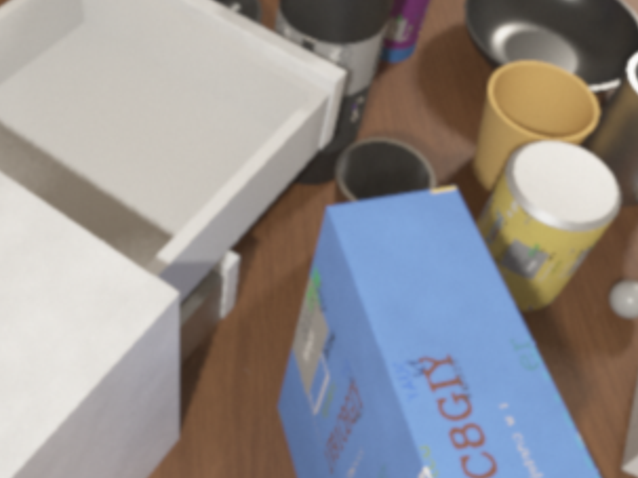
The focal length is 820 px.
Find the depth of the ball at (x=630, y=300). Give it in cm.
60.4

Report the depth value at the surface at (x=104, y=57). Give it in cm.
56.2

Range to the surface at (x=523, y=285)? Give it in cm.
58.2

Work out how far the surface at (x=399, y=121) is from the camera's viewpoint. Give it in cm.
70.6

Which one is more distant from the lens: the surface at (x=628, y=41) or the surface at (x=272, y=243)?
surface at (x=628, y=41)

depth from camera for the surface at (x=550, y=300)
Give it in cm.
60.9

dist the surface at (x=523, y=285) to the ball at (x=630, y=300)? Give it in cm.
8.3

